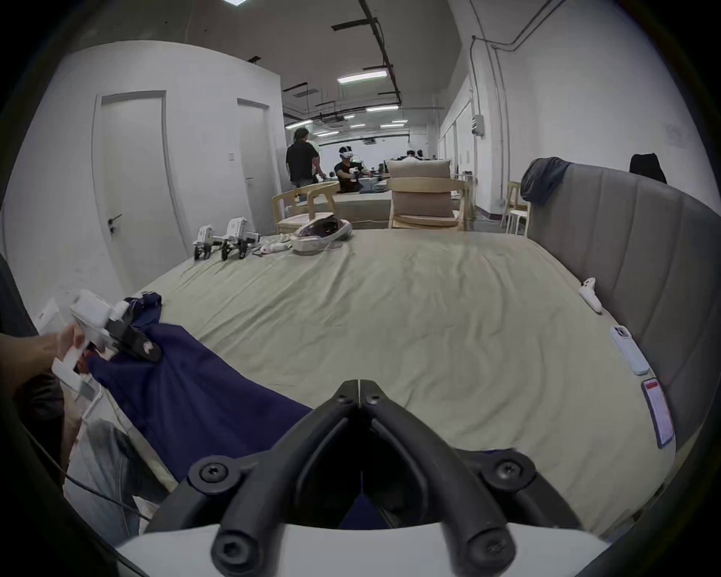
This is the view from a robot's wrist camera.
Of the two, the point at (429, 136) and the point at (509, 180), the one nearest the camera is the point at (509, 180).
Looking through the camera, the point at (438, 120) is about 5.46 m away.
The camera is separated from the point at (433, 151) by 6.11 m.
